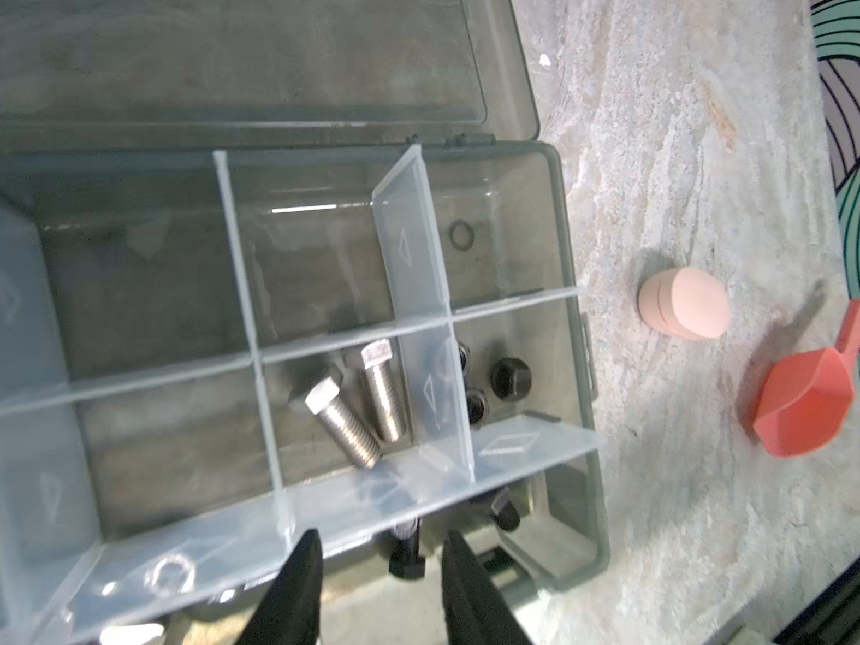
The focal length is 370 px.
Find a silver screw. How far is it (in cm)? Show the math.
Position in the image: (329, 408)
Edge pixels: (316, 383), (369, 468)
Size in the image = √((369 - 316)² + (468 - 383)²) = 100 px
Real size ≈ 4.8 cm
Depth = focal length · real size / size in the image = 370 · 4.8 / 100 = 17.8 cm
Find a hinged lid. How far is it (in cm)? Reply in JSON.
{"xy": [12, 76], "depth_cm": 14.4}
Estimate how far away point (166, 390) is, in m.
0.161
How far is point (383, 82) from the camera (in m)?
0.194
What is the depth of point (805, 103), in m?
0.323
